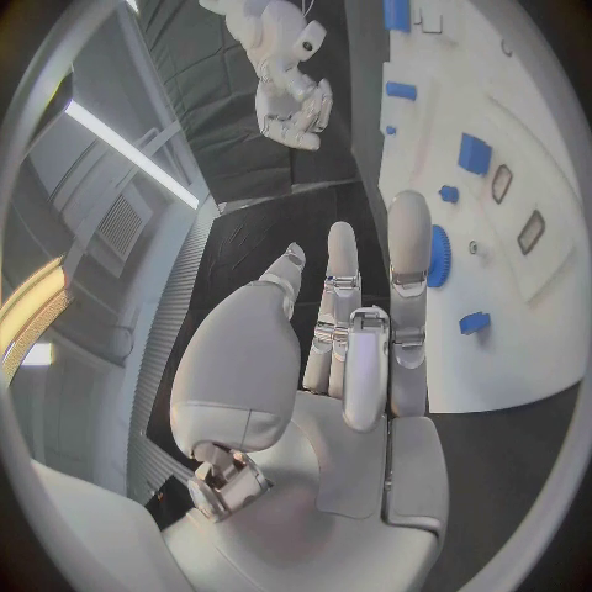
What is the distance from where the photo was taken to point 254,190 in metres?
1.241

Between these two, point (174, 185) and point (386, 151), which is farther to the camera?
point (174, 185)

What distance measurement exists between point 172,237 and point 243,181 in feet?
3.621

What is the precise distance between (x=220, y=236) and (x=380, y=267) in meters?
1.173

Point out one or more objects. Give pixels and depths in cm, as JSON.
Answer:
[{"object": "gear", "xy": [439, 255], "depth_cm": 14.3}]

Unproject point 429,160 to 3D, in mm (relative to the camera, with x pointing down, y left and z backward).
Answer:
(-140, -167, -147)

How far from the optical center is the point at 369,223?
2.768 ft

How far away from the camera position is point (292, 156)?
42.58 inches

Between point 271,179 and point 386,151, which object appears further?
point 271,179

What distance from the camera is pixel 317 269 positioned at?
2.764 ft

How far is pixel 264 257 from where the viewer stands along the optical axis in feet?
3.252

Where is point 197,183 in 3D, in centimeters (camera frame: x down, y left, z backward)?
(-131.6, 143.2, -192.2)

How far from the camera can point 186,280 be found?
1261 mm

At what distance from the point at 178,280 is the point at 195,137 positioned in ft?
3.297

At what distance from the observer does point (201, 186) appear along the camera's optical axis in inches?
75.87

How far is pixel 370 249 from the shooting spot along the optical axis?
77.7 cm

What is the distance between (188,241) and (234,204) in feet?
2.180
